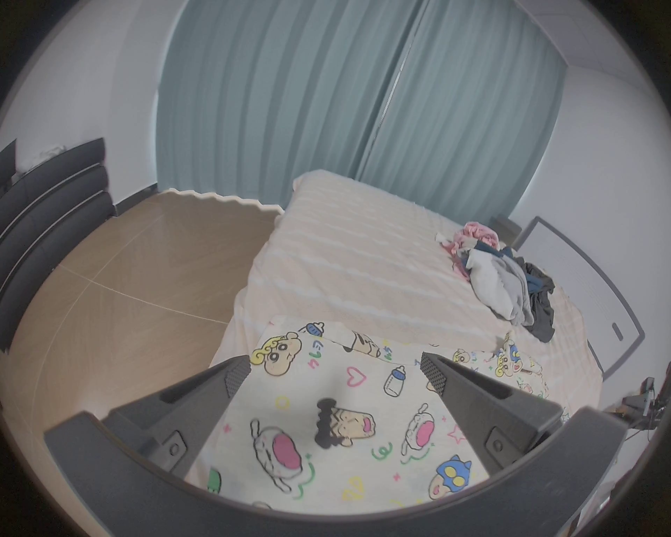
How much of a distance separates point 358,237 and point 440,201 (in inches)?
53.49

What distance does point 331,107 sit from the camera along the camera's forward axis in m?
0.938

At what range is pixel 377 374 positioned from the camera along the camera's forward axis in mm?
187

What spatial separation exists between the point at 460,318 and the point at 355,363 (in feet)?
0.837

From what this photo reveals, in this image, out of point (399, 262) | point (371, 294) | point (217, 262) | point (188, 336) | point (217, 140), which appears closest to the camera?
point (371, 294)

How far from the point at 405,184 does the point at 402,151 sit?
0.250 m

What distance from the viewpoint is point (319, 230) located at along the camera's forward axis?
406 mm

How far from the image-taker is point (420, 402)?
0.169 m

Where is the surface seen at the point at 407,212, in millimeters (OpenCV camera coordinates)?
(352, -274, 826)

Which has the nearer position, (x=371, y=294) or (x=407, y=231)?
(x=371, y=294)

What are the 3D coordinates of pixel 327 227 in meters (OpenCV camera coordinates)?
(-0.017, -0.098, 0.431)

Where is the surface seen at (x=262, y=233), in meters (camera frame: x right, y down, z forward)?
(-0.460, -0.226, 1.098)

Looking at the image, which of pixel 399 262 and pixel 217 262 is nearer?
pixel 399 262

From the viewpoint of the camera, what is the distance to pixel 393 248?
0.447 meters

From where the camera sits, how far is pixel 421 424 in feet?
0.482

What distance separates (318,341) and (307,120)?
134.4 centimetres

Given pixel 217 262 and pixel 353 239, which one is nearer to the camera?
pixel 353 239

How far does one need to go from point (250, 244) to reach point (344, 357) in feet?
3.155

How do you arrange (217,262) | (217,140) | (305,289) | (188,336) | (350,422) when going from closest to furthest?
(350,422) < (305,289) < (188,336) < (217,262) < (217,140)

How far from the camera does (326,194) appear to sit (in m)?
0.637

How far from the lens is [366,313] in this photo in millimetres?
257

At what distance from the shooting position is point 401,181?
1.260m

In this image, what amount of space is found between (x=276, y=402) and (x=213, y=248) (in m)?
0.961
